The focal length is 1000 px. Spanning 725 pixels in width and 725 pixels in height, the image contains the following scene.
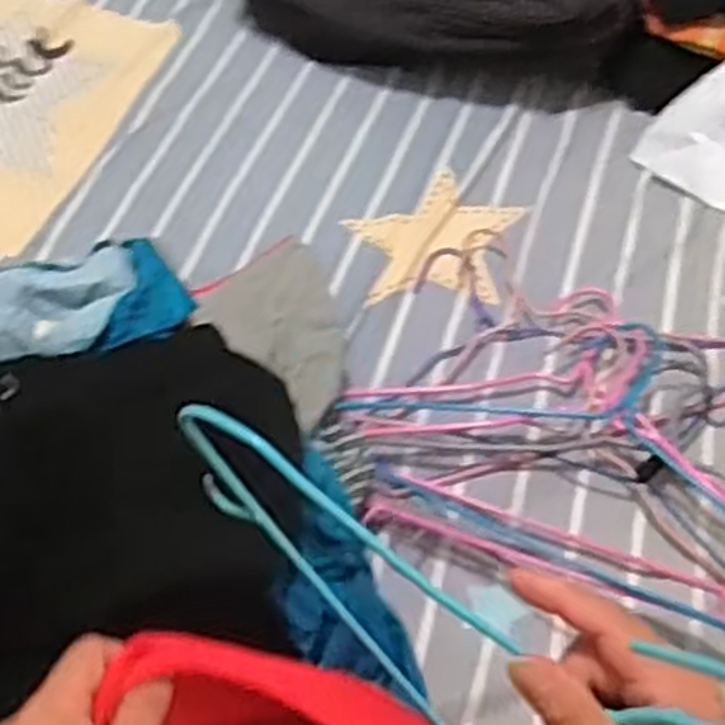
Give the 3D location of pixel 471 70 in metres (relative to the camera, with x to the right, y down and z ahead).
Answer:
(0.113, -0.303, 1.011)

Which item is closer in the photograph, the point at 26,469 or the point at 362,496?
the point at 26,469

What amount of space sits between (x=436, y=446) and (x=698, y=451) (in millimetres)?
198

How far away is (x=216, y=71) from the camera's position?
3.374ft

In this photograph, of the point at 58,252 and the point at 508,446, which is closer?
the point at 508,446

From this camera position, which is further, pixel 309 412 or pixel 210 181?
pixel 210 181

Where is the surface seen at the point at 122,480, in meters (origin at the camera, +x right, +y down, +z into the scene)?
(-0.159, 0.076, 0.684)

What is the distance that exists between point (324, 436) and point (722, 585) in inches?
11.67

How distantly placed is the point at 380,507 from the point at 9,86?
24.29 inches

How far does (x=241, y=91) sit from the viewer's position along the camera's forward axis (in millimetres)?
1017

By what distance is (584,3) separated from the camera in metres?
0.87

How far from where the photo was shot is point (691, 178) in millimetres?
901

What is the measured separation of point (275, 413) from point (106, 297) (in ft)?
0.58

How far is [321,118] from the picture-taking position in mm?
995

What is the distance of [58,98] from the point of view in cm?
102.1

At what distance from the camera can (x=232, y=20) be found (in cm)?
106.5

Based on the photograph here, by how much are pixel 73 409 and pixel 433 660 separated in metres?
0.29

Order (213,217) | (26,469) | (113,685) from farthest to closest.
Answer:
(213,217) > (26,469) > (113,685)

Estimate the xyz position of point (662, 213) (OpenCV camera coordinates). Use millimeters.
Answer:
(272, -136, 898)

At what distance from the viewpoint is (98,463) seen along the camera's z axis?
2.228 ft

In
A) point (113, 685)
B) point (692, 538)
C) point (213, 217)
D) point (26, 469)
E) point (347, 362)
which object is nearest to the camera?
point (113, 685)

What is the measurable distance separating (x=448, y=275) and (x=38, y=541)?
40.2cm

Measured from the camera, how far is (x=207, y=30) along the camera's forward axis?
41.75 inches
